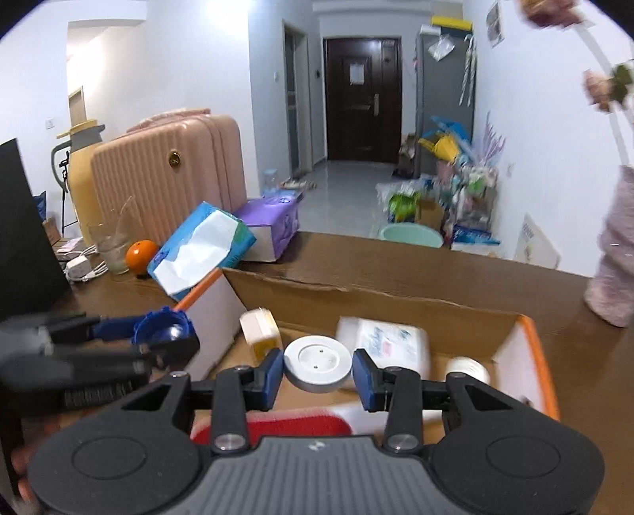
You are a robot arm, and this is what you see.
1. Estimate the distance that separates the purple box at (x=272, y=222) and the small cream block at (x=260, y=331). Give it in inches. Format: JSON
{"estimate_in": 8.2}
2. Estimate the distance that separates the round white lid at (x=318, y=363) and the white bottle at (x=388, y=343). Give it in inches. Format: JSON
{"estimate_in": 4.9}
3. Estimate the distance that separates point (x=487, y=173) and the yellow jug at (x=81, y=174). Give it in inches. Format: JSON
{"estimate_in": 77.2}
